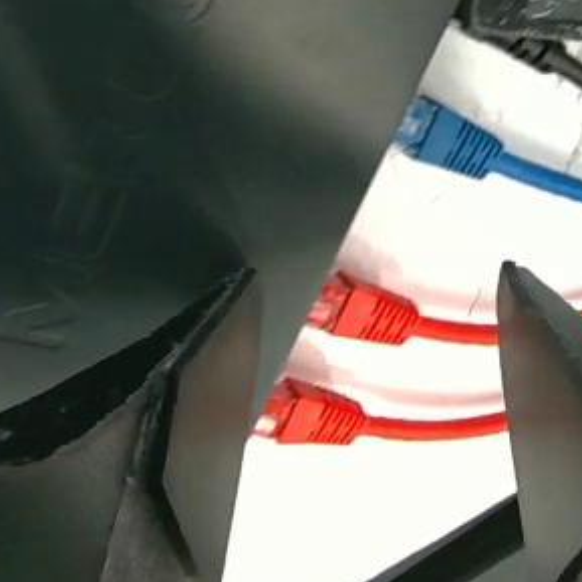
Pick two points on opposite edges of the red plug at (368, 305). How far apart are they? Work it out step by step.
Actual size ≈ 1.2 cm
Opposite edges: (356, 337), (375, 288)
Apparent size = √((375 − 356)² + (337 − 288)²) = 53 px
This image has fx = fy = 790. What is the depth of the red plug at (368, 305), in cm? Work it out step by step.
Depth = focal length × actual size ÷ apparent size = 790 × 1.2 ÷ 53 = 17.9 cm
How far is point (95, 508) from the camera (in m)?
0.066
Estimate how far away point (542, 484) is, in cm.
11.0
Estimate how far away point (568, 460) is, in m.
0.095
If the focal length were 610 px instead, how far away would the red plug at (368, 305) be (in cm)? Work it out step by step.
Depth = focal length × actual size ÷ apparent size = 610 × 1.2 ÷ 53 = 13.8 cm
